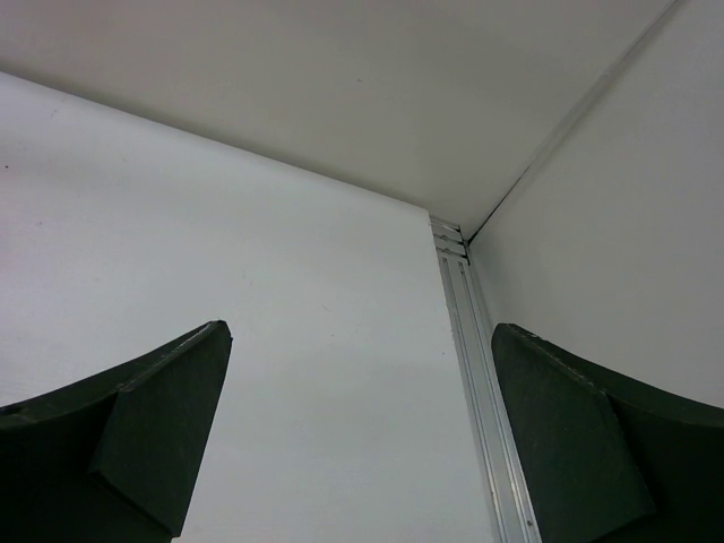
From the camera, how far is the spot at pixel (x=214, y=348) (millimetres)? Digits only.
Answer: 137
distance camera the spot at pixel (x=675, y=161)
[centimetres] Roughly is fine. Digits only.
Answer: 48
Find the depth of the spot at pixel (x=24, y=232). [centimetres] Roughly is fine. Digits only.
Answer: 42
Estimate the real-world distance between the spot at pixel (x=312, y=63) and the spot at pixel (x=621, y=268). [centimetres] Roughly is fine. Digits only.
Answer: 44
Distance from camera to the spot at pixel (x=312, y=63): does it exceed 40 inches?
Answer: No
